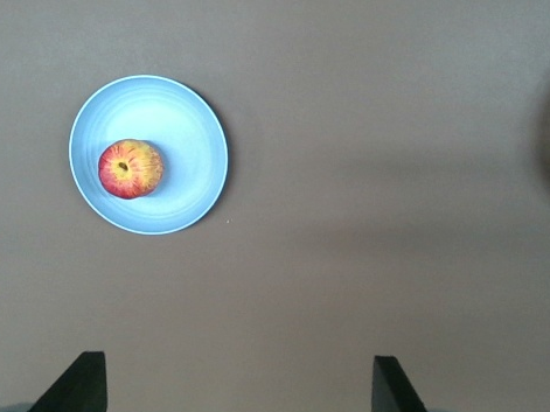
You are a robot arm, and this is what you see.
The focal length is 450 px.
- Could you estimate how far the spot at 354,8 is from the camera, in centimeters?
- 54.8 centimeters
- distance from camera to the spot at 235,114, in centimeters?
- 57.4 centimeters
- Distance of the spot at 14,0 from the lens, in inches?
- 21.4 inches
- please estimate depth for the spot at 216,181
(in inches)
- 22.6 inches
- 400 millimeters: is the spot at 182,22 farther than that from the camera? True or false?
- True
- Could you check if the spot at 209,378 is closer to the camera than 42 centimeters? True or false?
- False
